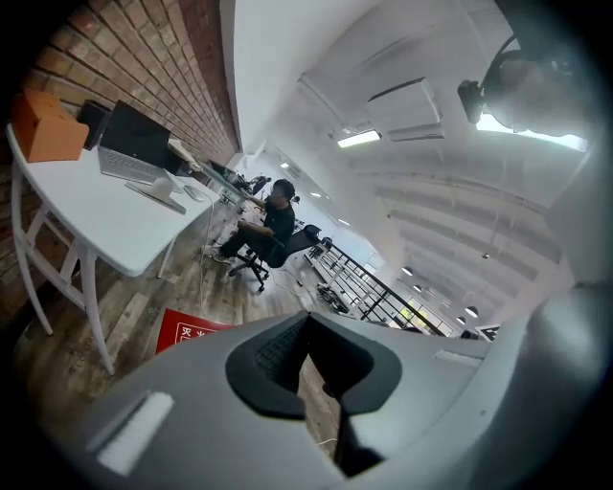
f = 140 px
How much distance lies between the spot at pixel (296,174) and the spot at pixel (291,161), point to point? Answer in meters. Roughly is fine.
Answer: 0.62 meters
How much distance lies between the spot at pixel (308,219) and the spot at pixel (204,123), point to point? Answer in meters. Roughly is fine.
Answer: 4.19 meters
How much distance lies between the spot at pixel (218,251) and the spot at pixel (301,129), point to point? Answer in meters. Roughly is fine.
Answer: 3.67 meters
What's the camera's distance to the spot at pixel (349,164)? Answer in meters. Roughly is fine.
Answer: 4.11 meters
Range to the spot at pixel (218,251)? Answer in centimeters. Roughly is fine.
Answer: 167 centimeters
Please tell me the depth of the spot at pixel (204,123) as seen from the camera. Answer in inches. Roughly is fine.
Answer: 38 inches
